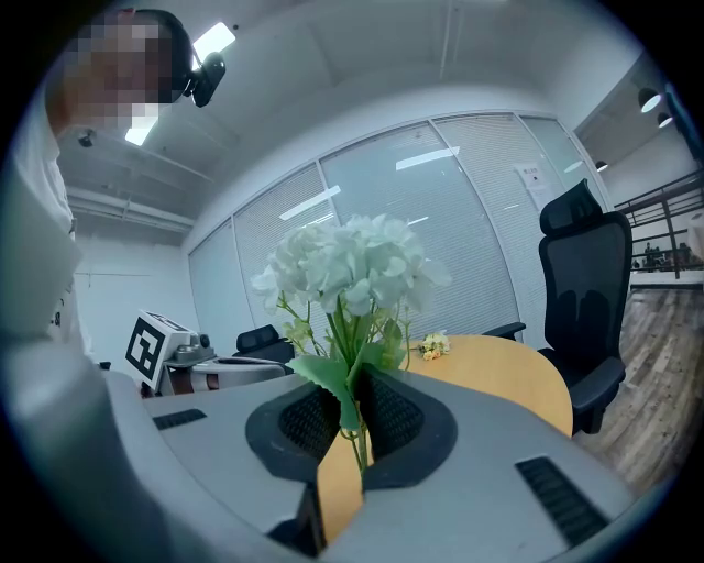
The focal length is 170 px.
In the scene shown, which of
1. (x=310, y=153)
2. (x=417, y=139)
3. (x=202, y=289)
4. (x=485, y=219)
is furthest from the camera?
(x=202, y=289)

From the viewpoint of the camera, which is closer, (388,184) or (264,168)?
(388,184)

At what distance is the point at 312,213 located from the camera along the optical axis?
1.300m

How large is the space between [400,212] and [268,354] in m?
1.497

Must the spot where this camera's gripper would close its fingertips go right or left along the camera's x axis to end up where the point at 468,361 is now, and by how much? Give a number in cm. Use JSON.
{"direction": "right", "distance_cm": 45.1}

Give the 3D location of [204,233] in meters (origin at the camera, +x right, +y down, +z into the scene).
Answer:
(-1.912, -0.595, 1.647)

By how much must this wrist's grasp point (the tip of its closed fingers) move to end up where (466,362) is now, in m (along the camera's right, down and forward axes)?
(0.444, 0.266, 0.431)

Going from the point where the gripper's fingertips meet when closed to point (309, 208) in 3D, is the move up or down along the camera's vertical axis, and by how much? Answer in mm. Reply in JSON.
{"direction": "up", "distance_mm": 658}

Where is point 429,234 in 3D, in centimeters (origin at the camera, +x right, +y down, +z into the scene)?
(53.4, -32.6, 110.7)

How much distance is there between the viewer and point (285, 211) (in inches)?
53.63

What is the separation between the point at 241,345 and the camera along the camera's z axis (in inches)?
44.20

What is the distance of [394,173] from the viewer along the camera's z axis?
3.827ft

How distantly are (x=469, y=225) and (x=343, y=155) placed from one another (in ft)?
3.887

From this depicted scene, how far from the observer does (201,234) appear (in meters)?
1.659

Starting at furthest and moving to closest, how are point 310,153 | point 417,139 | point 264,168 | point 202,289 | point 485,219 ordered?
point 202,289, point 264,168, point 310,153, point 417,139, point 485,219

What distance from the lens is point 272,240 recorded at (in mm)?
1384

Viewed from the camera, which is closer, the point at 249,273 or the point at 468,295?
the point at 468,295

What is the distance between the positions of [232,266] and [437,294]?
1896 mm

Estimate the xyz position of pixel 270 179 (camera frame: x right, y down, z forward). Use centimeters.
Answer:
(-84.8, -101.2, 141.8)

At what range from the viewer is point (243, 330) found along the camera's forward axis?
144.4 cm

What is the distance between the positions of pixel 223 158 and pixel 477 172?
2.949 meters

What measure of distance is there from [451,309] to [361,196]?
1.079 meters

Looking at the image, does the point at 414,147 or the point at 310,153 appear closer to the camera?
the point at 414,147

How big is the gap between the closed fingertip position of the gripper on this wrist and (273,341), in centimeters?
140.8

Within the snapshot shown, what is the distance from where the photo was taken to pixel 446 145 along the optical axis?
1.071 m

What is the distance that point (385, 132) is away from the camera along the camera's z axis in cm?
117.5

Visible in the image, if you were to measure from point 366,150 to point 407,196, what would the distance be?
576 mm
